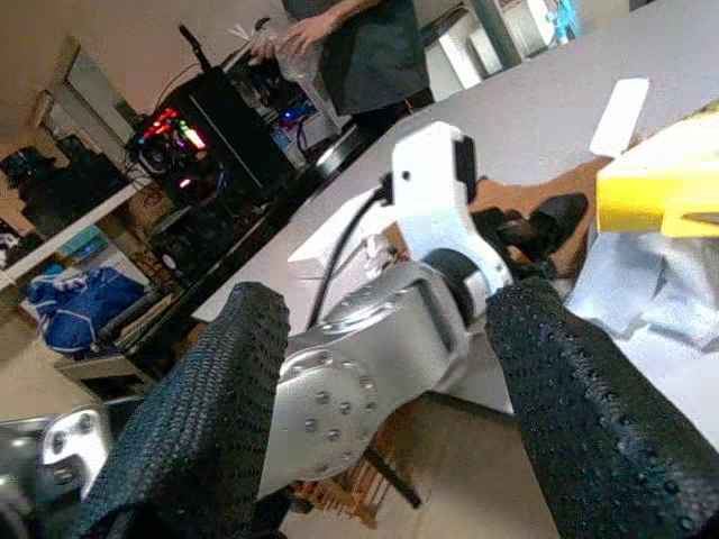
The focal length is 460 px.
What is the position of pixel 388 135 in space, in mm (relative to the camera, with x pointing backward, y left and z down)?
(-976, -67, -273)

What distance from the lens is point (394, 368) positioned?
0.212 m

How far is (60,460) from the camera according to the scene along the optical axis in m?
0.160

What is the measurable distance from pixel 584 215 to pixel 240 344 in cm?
27.9

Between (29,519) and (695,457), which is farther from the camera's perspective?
(29,519)

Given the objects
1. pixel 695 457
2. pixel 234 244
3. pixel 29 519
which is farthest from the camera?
pixel 234 244

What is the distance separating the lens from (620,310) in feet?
0.772

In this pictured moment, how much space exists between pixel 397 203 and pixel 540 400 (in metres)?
0.210

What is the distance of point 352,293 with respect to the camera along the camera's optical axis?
24.5cm

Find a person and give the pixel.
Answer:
(360,46)

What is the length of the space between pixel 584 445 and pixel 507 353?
0.031 m

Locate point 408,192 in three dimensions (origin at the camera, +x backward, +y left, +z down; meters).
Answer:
(-0.271, -0.031, -0.042)

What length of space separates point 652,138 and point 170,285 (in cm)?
107.9

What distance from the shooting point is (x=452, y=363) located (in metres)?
0.233

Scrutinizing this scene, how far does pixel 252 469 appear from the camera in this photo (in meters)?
0.074

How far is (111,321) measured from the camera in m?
1.113

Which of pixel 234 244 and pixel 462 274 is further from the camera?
pixel 234 244

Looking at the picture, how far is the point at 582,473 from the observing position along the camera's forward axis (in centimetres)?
6.4
